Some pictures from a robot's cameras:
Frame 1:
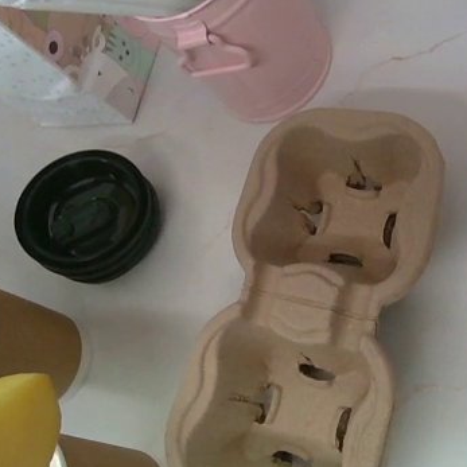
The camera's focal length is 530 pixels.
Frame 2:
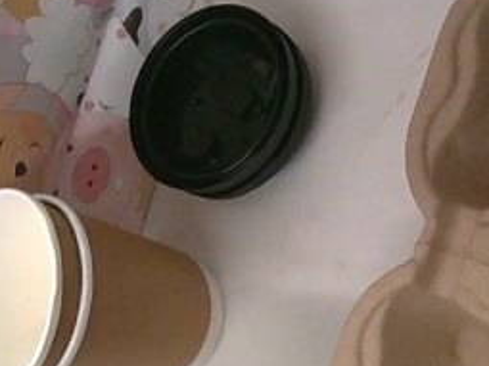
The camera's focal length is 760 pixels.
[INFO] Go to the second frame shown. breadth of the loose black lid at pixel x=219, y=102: 9.0 cm
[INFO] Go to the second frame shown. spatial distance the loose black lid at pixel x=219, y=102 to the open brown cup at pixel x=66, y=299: 13.0 cm
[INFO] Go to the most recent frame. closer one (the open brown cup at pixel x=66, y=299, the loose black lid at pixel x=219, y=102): The open brown cup
